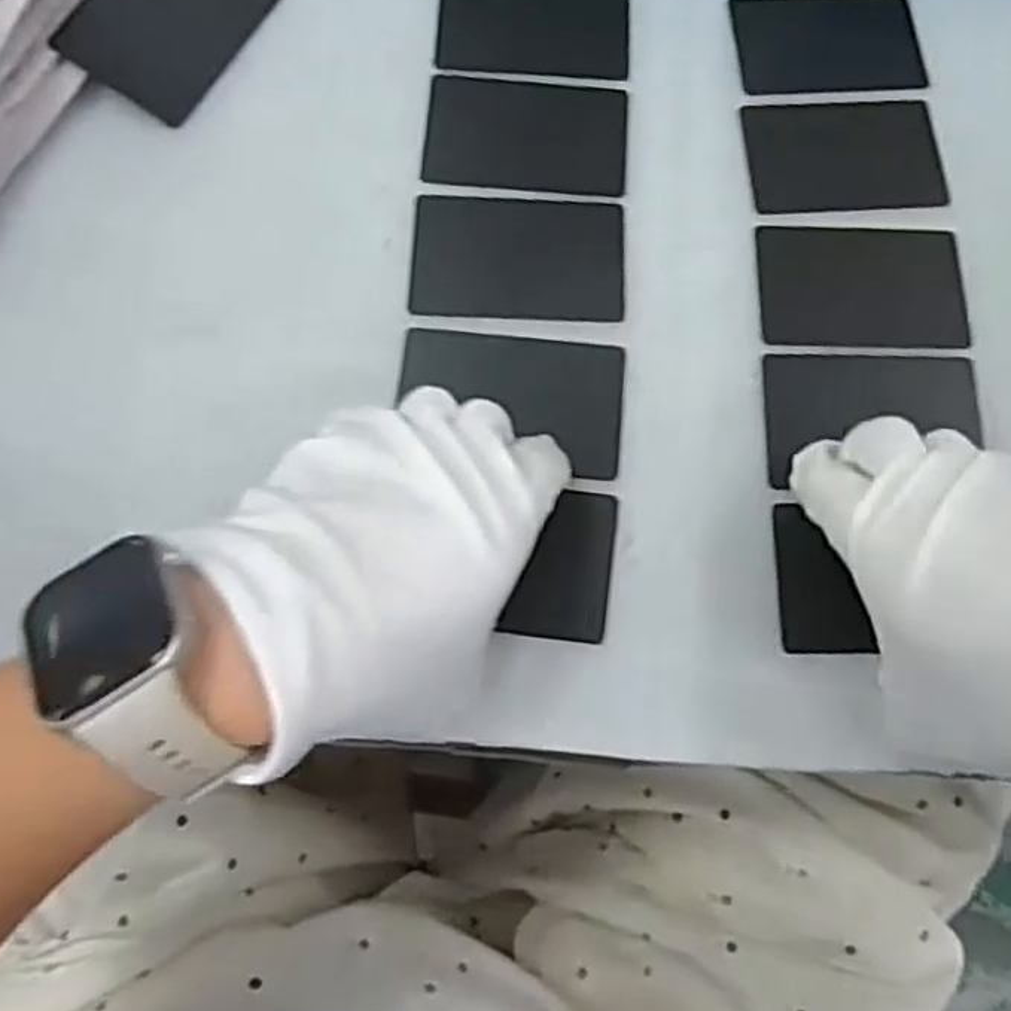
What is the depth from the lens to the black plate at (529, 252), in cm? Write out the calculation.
Opposite edges: (411, 255), (624, 263)
Real size parallel to the image plane ≈ 8.6 cm
Size in pixels = √((624 − 411)² + (263 − 255)²) = 213 px
Focal length ≈ 990 px
Depth = focal length × real size ÷ size in pixels = 990 × 8.6 ÷ 213 = 40.0 cm
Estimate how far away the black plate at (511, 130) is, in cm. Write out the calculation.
Opposite edges: (425, 129), (626, 146)
Real size parallel to the image plane ≈ 8.6 cm
Size in pixels = √((626 − 425)² + (146 − 129)²) = 202 px
Depth = focal length × real size ÷ size in pixels = 990 × 8.6 ÷ 202 = 42.1 cm
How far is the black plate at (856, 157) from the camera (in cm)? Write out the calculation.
Opposite edges: (746, 161), (938, 152)
Real size parallel to the image plane ≈ 8.3 cm
Size in pixels = √((938 − 746)² + (161 − 152)²) = 192 px
Depth = focal length × real size ÷ size in pixels = 990 × 8.3 ÷ 192 = 42.8 cm
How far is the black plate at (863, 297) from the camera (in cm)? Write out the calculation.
Opposite edges: (759, 290), (964, 294)
Real size parallel to the image plane ≈ 8.5 cm
Size in pixels = √((964 − 759)² + (294 − 290)²) = 205 px
Depth = focal length × real size ÷ size in pixels = 990 × 8.5 ÷ 205 = 41.0 cm
